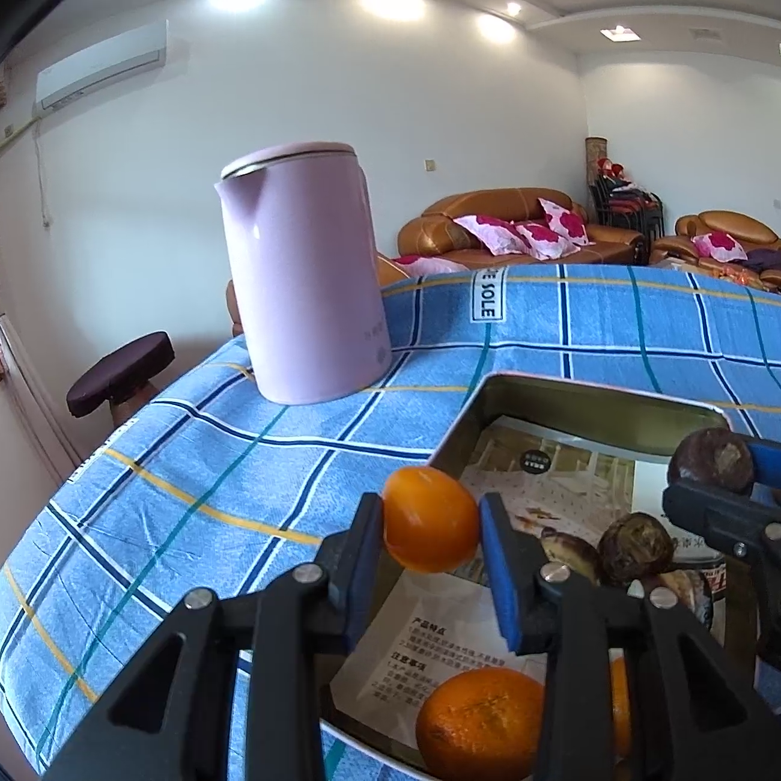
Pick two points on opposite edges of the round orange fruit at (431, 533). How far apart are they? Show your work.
True size ≈ 3.6 cm
Endpoints: (428, 466), (433, 572)
Size in the image = √((433 − 428)² + (572 − 466)²) = 106 px
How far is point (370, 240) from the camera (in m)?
0.300
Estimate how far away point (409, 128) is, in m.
2.016
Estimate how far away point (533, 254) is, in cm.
212.0
